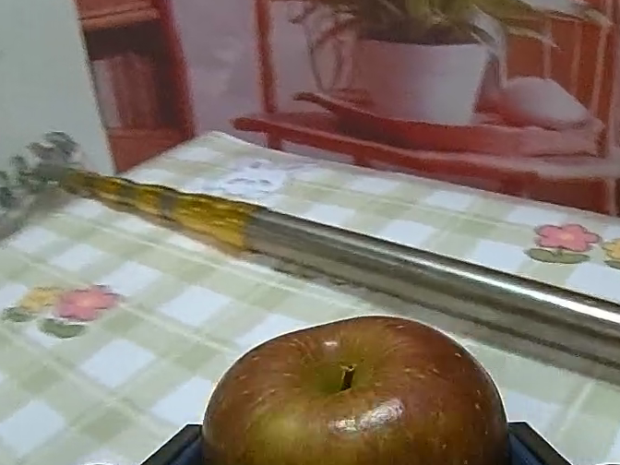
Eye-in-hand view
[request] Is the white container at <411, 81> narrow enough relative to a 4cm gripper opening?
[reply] nope
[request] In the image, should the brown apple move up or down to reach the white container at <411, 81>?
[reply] up
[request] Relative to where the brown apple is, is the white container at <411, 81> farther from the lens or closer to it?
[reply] farther
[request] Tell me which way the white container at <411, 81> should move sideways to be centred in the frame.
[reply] left
